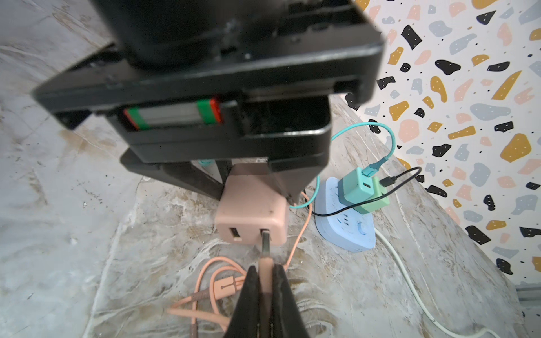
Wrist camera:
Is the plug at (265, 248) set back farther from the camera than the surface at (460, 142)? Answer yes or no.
No
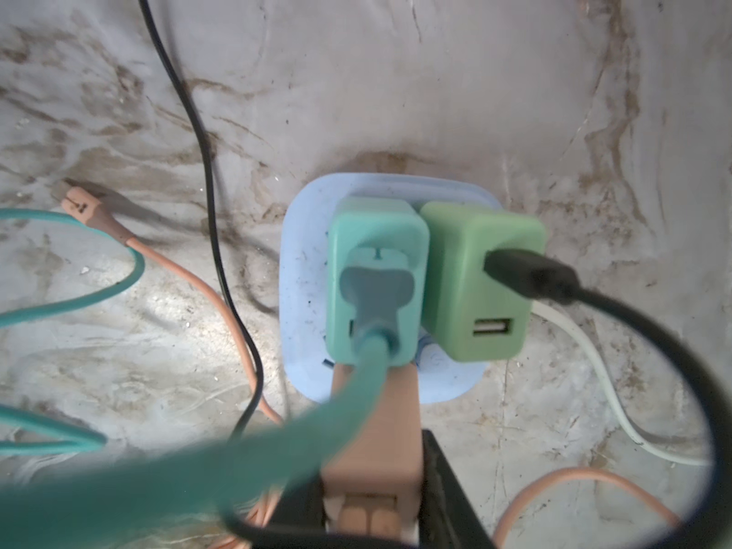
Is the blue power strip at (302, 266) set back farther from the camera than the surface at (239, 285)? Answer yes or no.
No
